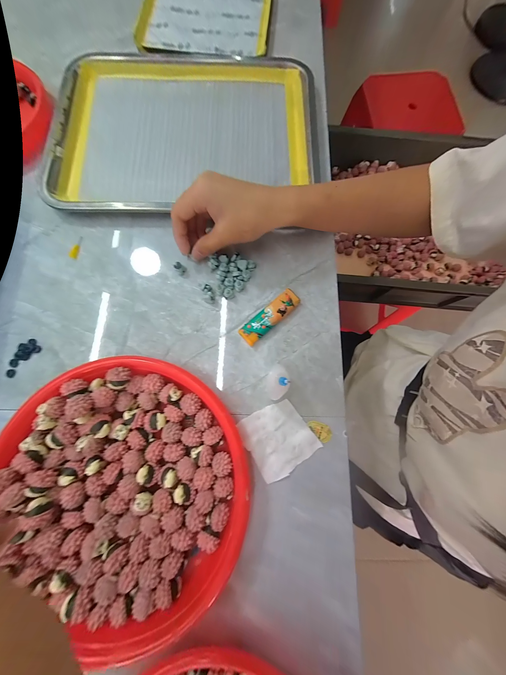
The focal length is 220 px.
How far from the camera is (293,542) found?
209 millimetres

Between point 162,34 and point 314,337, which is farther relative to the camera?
point 162,34

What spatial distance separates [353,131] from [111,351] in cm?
71.9

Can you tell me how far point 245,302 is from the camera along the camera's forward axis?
259 millimetres

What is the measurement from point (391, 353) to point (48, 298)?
0.507 metres

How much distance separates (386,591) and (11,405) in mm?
460

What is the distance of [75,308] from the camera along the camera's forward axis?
256mm

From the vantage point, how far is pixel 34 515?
0.183m

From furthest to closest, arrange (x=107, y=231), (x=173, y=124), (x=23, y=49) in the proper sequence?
(x=23, y=49), (x=173, y=124), (x=107, y=231)

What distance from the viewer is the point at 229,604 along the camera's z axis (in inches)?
7.87

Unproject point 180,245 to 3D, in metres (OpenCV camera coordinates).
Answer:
(-0.080, -0.102, 0.242)

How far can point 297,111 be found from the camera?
0.304 meters

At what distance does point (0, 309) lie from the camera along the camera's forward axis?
255mm

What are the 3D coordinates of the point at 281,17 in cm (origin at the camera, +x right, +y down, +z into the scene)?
(4.7, -51.8, 35.3)

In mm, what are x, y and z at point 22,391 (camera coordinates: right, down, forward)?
(-249, 58, 236)

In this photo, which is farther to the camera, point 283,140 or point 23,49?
point 23,49

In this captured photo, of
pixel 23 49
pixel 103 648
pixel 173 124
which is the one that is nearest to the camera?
pixel 103 648

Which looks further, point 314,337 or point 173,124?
point 173,124

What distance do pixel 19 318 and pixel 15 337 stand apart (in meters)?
0.023

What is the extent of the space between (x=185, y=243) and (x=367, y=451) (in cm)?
38.9

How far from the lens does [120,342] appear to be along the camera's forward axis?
24.8 centimetres

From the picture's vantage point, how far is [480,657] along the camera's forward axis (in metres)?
0.161

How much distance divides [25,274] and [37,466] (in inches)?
8.65
